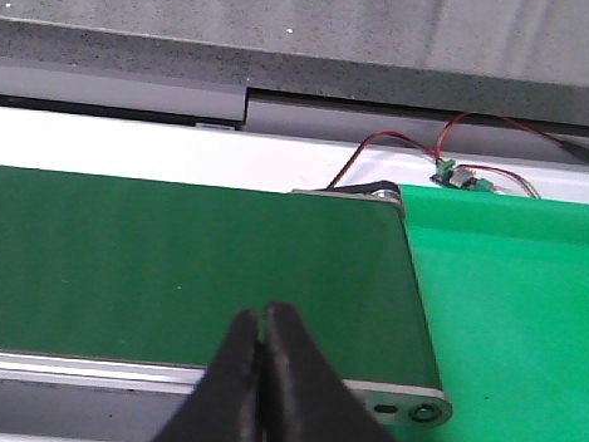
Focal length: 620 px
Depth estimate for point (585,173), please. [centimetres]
Around 62.4 cm.
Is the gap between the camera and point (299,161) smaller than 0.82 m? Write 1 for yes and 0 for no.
1
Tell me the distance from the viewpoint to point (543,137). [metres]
Point (543,137) sits about 0.620 m away.
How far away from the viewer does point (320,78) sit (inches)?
Around 22.0 in.
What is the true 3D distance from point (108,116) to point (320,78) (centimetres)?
Just about 21.5 cm.
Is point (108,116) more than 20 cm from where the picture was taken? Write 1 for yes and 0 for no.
1
